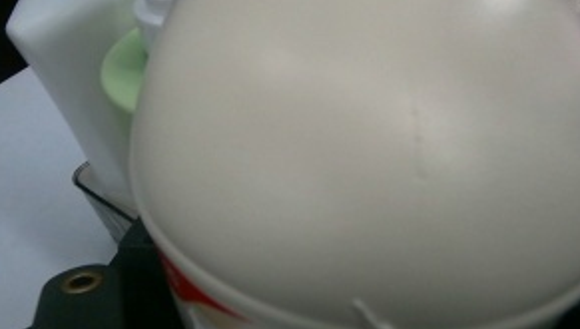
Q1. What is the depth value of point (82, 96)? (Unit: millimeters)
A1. around 218 mm

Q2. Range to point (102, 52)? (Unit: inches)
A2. around 8.2 in

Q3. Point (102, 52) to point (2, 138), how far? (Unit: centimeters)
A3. around 29.2 cm

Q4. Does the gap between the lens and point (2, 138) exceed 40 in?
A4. no

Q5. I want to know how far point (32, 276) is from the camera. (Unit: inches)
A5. around 12.8 in

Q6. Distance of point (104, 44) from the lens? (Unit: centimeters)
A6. around 20.6 cm

